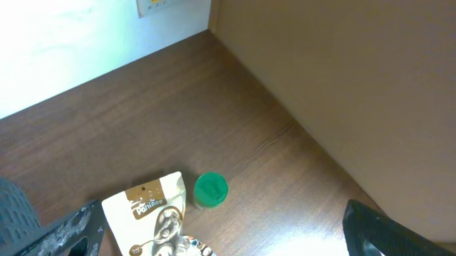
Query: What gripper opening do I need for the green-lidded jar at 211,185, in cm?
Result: 6.5 cm
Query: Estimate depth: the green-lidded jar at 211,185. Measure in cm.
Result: 45.3 cm
